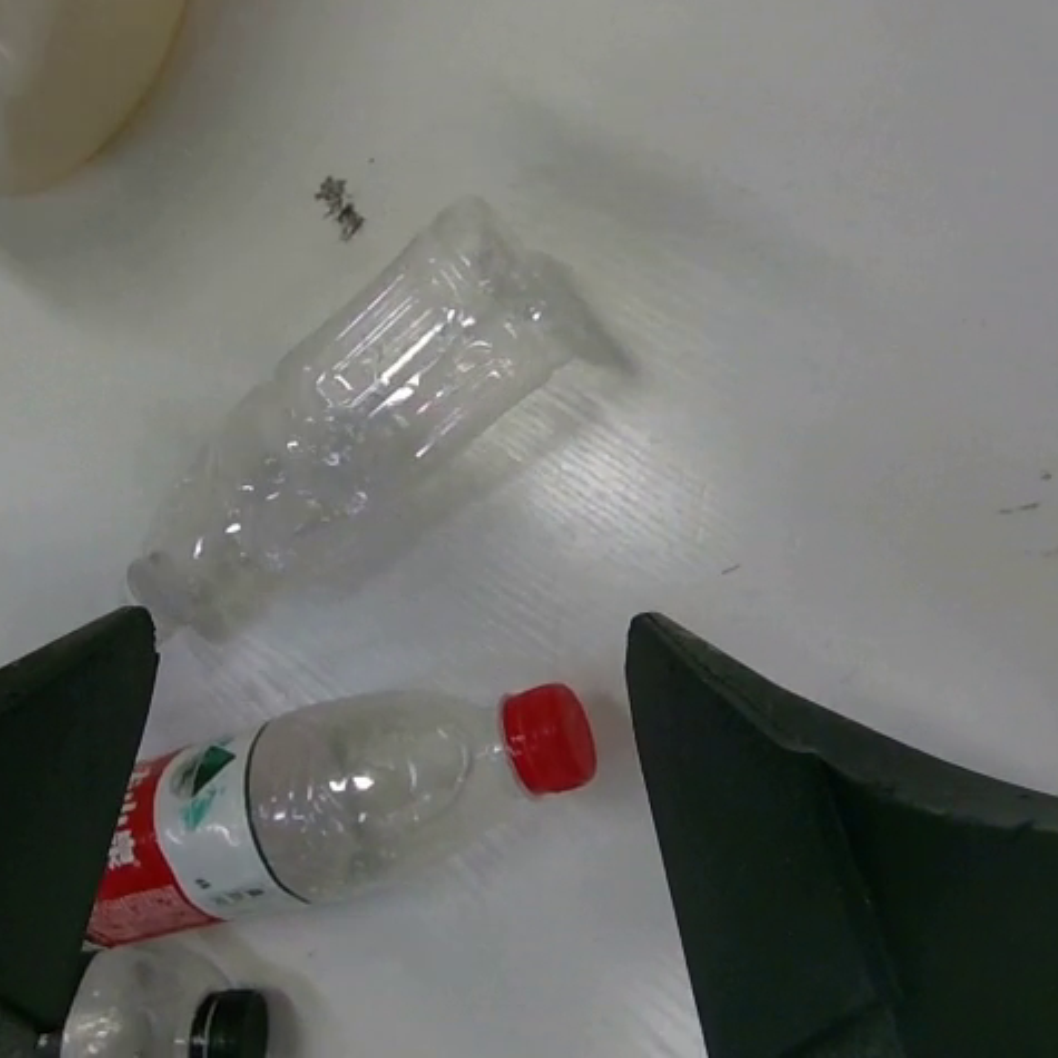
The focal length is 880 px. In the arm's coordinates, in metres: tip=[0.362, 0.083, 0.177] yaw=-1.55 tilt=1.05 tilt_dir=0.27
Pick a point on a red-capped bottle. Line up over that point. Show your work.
Red-capped bottle: pixel (337, 820)
Spot straight below the gripper: (596, 630)
Error right in the image ≈ -0.074 m
Error up in the image ≈ -0.060 m
Image right, in the arm's axes = (cos(yaw), sin(yaw)) = (cos(-1.55), sin(-1.55)) = (0.021, -1.000)
Image up, in the arm's axes = (-sin(yaw), cos(yaw)) = (1.000, 0.021)
Move = error right × image right + error up × image up = -0.074 × (0.021, -1.000) + (-0.060) × (1.000, 0.021) = (-0.062, 0.073) m
Goal = tip + move = (0.362, 0.083) + (-0.062, 0.073) = (0.300, 0.156) m
Distance to move = √((-0.062)² + 0.073²) = 0.096 m
Lined up to begin with (within 0.02 m)? 0.096 ≥ 0.02, so no
